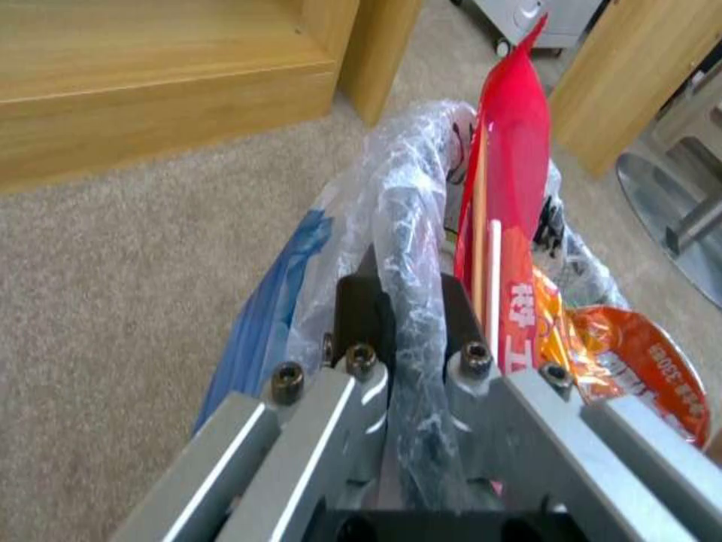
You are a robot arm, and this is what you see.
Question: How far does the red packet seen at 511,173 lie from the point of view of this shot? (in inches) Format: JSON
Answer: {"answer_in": 5.9}

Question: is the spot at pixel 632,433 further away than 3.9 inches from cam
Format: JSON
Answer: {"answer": false}

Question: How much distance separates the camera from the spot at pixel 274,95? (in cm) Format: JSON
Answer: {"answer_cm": 61.0}

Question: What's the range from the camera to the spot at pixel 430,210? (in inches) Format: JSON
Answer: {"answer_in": 5.3}

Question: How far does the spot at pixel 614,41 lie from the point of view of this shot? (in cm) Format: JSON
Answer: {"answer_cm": 97.7}

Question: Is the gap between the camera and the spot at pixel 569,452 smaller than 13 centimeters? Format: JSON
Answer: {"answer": true}

